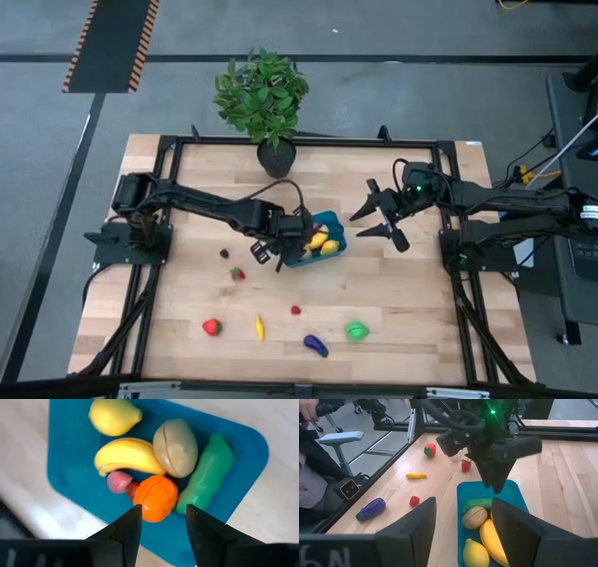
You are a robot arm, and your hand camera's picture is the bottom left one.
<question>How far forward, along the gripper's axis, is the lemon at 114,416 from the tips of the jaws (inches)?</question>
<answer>2.6 in</answer>
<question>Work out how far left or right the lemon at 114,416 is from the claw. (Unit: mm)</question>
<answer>46 mm left</answer>
